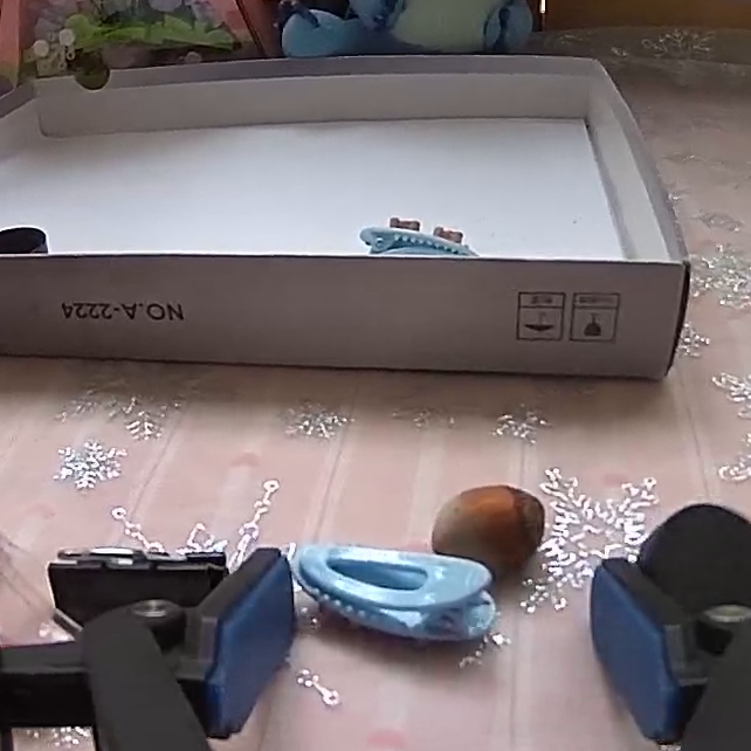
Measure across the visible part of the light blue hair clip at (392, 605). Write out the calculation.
Physical size ≈ 1.6 cm
Opposite edges: (390, 636), (396, 550)
Apparent size = sqrt((396 - 390)^2 + (636 - 550)^2) = 86 px
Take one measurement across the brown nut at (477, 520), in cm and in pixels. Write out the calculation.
Physical size ≈ 2.2 cm
Opposite edges: (444, 504), (538, 549)
Apparent size = sqrt((538 - 444)^2 + (549 - 504)^2) = 104 px
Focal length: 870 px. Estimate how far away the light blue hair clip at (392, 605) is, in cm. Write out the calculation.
Depth = focal length * physical size / apparent size = 870 * 1.6 / 86 = 16.2 cm
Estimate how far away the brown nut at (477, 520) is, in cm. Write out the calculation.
Depth = focal length * physical size / apparent size = 870 * 2.2 / 104 = 18.4 cm
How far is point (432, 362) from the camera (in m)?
0.23
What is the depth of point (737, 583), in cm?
15.4
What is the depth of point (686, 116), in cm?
43.3
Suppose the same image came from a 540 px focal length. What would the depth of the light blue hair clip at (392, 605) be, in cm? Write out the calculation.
Depth = focal length * physical size / apparent size = 540 * 1.6 / 86 = 10.0 cm
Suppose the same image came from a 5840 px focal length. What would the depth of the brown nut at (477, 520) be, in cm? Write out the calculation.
Depth = focal length * physical size / apparent size = 5840 * 2.2 / 104 = 123.5 cm
